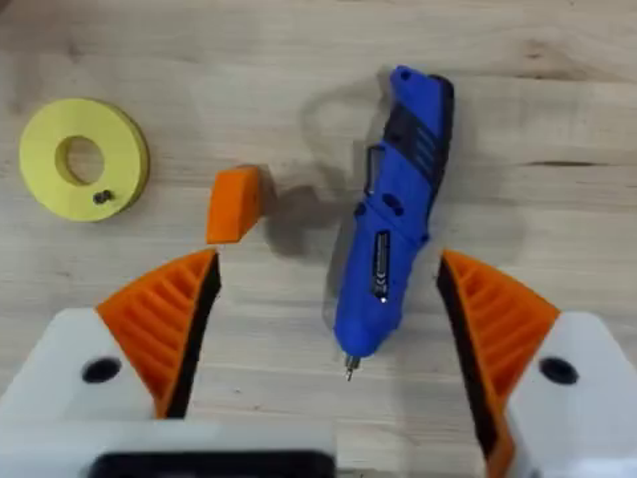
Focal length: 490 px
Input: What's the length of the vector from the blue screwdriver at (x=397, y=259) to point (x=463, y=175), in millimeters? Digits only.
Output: 86
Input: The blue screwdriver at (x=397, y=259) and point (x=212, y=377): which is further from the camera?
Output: point (x=212, y=377)
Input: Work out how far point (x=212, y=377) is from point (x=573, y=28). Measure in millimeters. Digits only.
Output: 379
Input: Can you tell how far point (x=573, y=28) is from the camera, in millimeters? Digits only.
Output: 337
